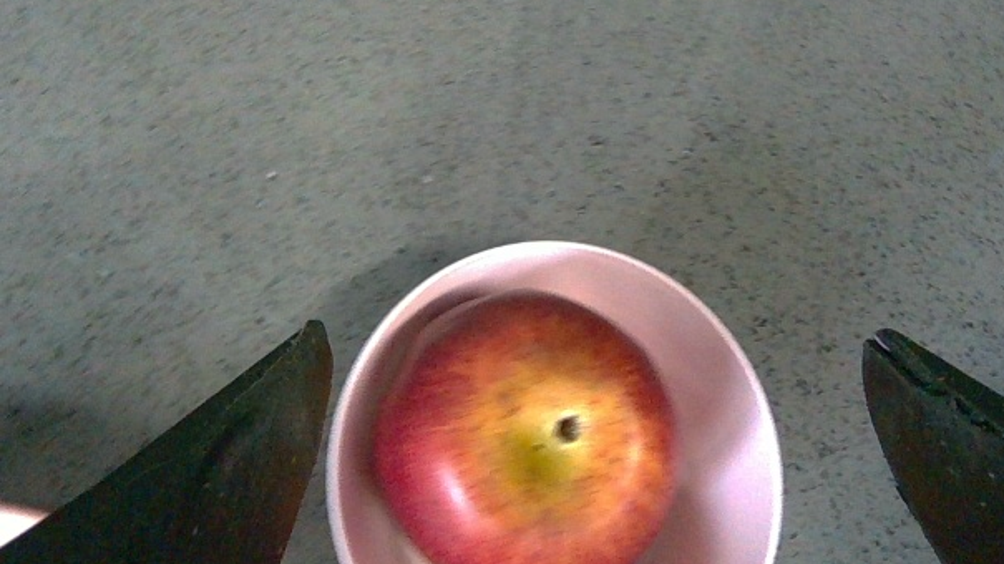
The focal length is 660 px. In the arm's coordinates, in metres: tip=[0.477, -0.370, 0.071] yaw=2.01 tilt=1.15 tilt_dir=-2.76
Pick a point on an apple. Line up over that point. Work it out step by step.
Apple: pixel (525, 457)
Going straight down, the gripper lands at: (540, 441)
Offset right in the image ≈ -0.003 m
Offset up in the image ≈ -0.003 m
Image right, in the arm's axes = (cos(yaw), sin(yaw)) = (cos(2.01), sin(2.01)) = (-0.425, 0.905)
Image up, in the arm's axes = (-sin(yaw), cos(yaw)) = (-0.905, -0.425)
Move = offset right · image right + offset up · image up = -0.003 · (-0.425, 0.905) + (-0.003) · (-0.905, -0.425) = (0.004, -0.001) m
Target = tip + move = (0.477, -0.370) + (0.004, -0.001) = (0.481, -0.371) m
Length of the move = √(0.004² + (-0.001)²) = 0.004 m
Lined up before the move (within 0.02 m)? 0.004 < 0.02, so yes
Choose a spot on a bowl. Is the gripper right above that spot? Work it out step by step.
Bowl: pixel (714, 549)
Going straight down, the gripper lands at: (540, 441)
Offset right in the image ≈ 0.053 m
Offset up in the image ≈ -0.014 m
Image right, in the arm's axes = (cos(yaw), sin(yaw)) = (cos(2.01), sin(2.01)) = (-0.425, 0.905)
Image up, in the arm's axes = (-sin(yaw), cos(yaw)) = (-0.905, -0.425)
Move = offset right · image right + offset up · image up = 0.053 · (-0.425, 0.905) + (-0.014) · (-0.905, -0.425) = (-0.010, 0.054) m
Target = tip + move = (0.477, -0.370) + (-0.010, 0.054) = (0.467, -0.316) m
Length of the move = √((-0.010)² + 0.054²) = 0.055 m
Lined up (within 0.02 m)? 0.055 ≥ 0.02, so no
